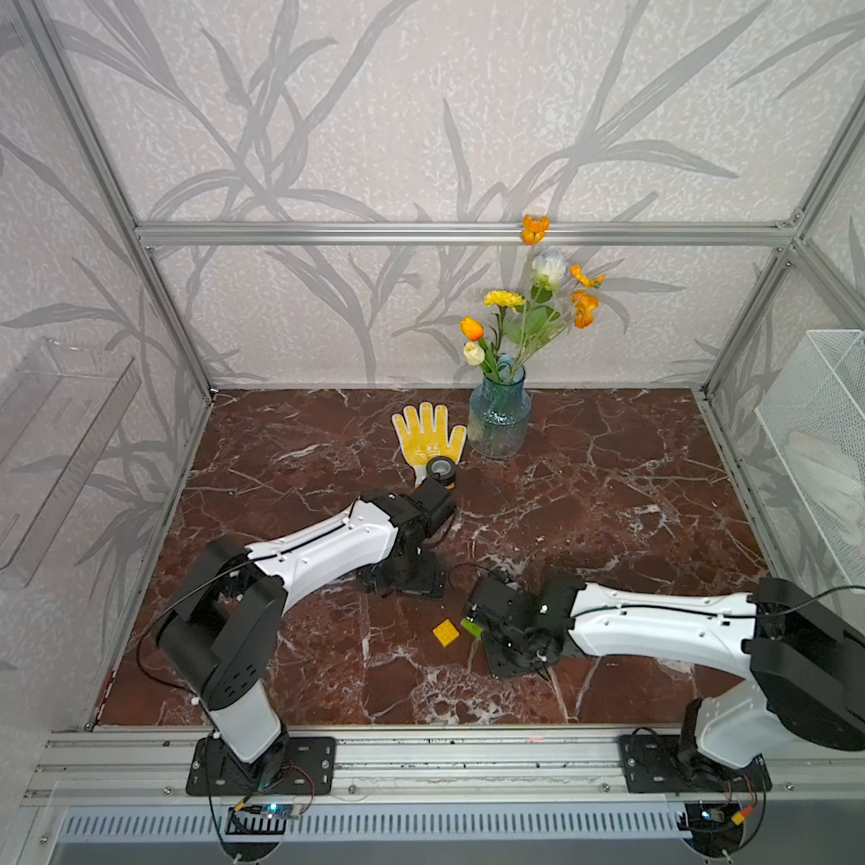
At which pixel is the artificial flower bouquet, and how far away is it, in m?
(522, 329), 0.968 m
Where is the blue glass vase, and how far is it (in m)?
(498, 411), 1.040 m
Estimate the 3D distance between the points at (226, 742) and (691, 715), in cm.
57.1
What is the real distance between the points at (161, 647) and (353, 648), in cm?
42.4
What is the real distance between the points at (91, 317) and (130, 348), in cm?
11.7
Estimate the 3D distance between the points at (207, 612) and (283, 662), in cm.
40.8
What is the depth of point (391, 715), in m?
0.797
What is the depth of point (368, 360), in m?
1.218
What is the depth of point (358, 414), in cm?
119.2
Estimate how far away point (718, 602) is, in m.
0.494
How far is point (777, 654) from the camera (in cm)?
43.0
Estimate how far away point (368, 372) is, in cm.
125.3
